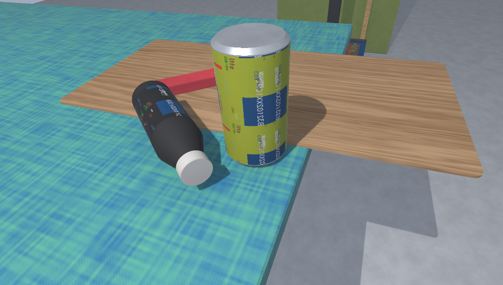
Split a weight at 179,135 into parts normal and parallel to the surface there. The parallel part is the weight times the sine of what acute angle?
20 deg
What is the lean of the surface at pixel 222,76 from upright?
0 deg
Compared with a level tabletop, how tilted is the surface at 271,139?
90 deg
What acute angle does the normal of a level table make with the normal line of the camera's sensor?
50 deg
